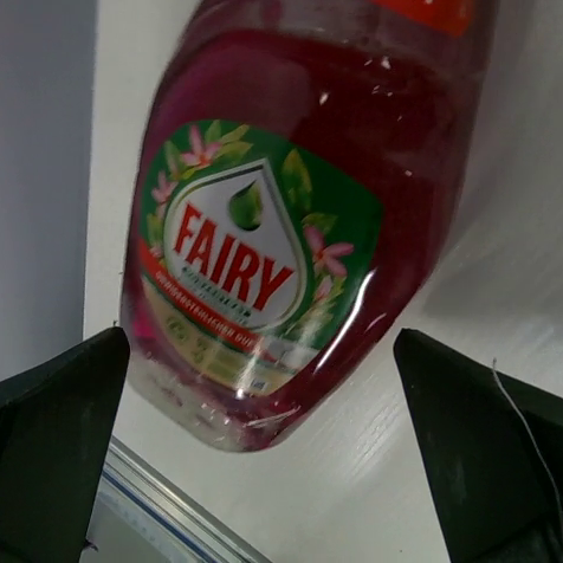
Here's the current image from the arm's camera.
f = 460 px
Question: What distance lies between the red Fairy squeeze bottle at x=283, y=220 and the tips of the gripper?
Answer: 5.4 centimetres

